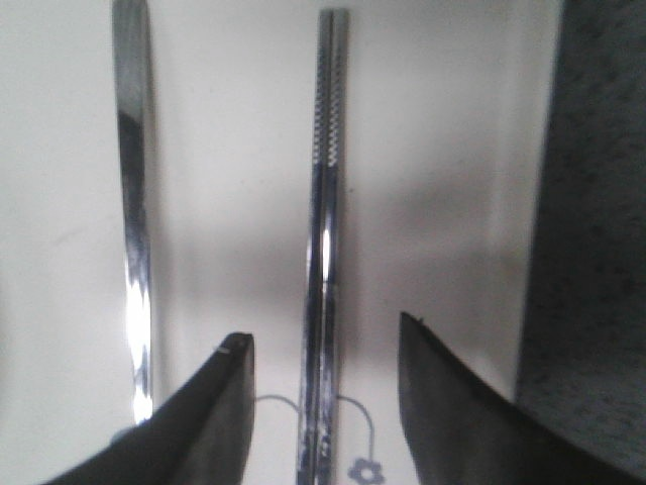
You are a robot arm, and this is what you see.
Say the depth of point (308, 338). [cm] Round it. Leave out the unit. 16
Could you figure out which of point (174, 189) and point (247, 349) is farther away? point (174, 189)
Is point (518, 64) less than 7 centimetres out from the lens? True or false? false
